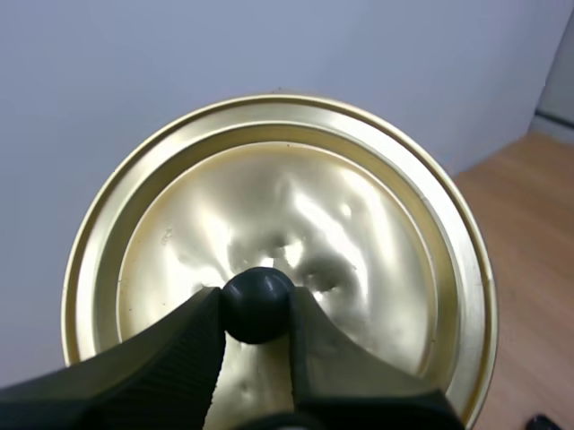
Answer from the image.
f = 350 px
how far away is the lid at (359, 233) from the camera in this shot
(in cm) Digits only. 14.9
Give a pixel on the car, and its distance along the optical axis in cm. no car in view
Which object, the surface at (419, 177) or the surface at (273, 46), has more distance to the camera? surface at (273, 46)
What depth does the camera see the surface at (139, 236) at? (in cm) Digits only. 15.8
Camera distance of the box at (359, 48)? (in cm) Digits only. not in view
